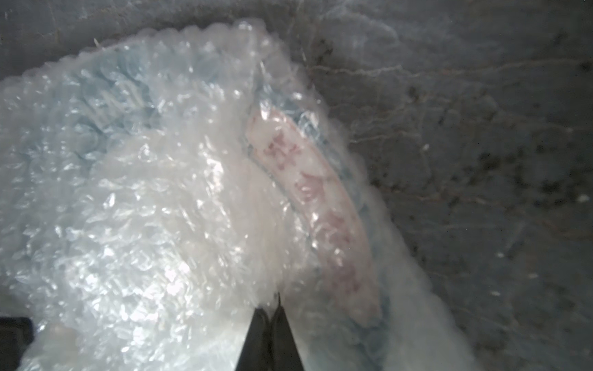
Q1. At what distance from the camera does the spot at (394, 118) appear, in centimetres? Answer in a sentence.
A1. Measured from the camera, the spot at (394, 118) is 8.2 cm away.

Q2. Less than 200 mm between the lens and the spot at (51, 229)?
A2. yes

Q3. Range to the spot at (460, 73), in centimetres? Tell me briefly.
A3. The spot at (460, 73) sits 7.6 cm from the camera.

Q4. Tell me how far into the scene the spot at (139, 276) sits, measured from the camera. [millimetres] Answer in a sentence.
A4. The spot at (139, 276) appears at a camera distance of 90 mm.

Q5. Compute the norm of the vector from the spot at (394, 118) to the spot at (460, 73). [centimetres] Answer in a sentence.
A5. The segment joining the spot at (394, 118) and the spot at (460, 73) has a length of 2.2 cm.

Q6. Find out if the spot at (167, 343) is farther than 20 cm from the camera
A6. no

